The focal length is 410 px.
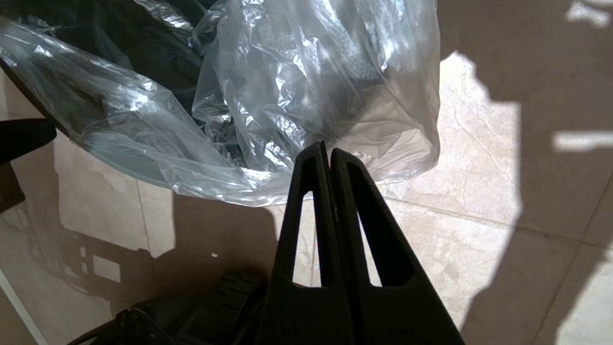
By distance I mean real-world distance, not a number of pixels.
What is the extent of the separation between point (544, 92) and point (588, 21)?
0.068 metres

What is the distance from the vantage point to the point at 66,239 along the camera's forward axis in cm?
80.8

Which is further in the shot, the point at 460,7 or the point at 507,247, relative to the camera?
the point at 507,247

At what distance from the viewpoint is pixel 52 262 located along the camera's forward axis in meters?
0.867

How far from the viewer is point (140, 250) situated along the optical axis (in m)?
0.734

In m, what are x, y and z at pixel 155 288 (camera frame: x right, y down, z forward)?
(-0.287, 0.222, 0.771)

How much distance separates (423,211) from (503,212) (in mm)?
88

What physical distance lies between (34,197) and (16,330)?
0.461 meters

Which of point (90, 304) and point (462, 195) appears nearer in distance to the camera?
point (462, 195)

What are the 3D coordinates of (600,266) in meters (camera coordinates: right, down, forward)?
(0.322, 0.103, 0.449)

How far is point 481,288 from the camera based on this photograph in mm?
516

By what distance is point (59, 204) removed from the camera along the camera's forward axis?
2.500 ft

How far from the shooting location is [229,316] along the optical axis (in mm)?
545

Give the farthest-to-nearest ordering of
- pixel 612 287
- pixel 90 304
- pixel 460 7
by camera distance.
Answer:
pixel 90 304, pixel 612 287, pixel 460 7

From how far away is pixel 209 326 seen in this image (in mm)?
538

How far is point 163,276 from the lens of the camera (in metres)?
0.746

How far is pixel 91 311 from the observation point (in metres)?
0.903

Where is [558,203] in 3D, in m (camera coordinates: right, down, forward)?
(0.266, 0.033, 0.434)

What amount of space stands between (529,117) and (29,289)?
43.41 inches

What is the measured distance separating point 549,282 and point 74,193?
0.750 meters

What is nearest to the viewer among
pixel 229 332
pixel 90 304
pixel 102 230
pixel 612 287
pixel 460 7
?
pixel 460 7

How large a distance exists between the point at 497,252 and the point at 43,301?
1008 mm

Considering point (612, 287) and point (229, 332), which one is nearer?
point (612, 287)
